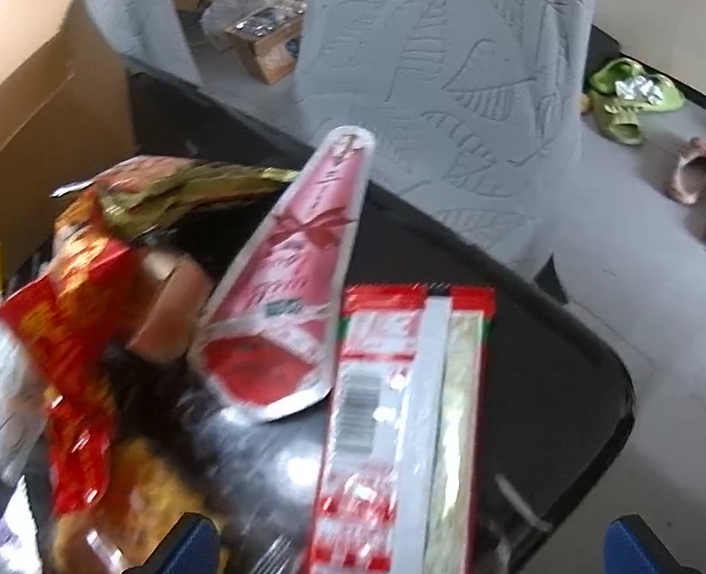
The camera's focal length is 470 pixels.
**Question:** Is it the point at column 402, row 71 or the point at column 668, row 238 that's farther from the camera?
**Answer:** The point at column 668, row 238

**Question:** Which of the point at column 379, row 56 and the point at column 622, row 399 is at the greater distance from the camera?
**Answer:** The point at column 379, row 56

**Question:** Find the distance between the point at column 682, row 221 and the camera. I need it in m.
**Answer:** 0.921 meters

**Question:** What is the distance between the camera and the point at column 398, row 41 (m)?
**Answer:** 0.504 meters

